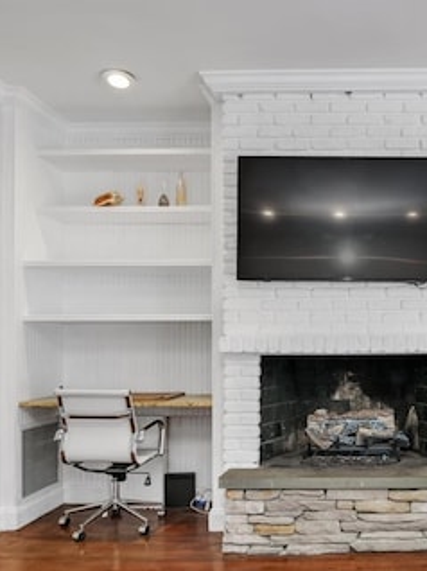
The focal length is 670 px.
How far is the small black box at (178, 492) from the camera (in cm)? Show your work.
Opposite edges: (180, 472), (180, 507)
True size ≈ 23.7 cm
Apparent size = 507 - 472 = 35 px
Distance from the camera = focal length · true size / apparent size = 670 · 23.7 / 35 = 453.7 cm
